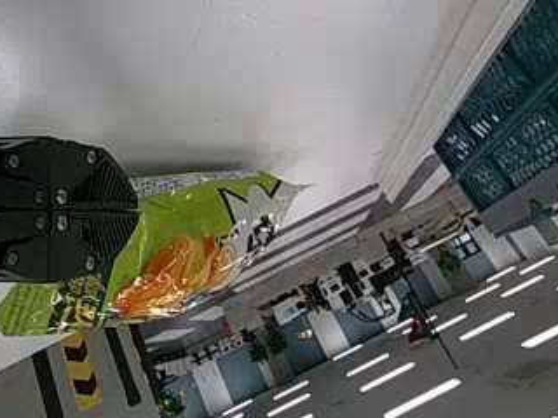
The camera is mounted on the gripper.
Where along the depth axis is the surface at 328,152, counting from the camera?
In this image, the depth of the surface at 328,152 is roughly 16.6 in.

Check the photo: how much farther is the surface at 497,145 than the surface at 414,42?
Along the viewing axis, the surface at 497,145 lies beyond the surface at 414,42 by 4.2 in.

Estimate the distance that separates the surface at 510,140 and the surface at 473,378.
The direct distance between the surface at 510,140 and the surface at 473,378 works out to 250.5 in.

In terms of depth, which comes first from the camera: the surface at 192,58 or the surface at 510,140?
Out of the surface at 192,58 and the surface at 510,140, closest to the camera is the surface at 192,58.

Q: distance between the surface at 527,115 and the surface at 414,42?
The surface at 414,42 lies at a distance from the surface at 527,115 of about 5.3 in.

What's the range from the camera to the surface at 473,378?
In this image, the depth of the surface at 473,378 is roughly 221.7 in.

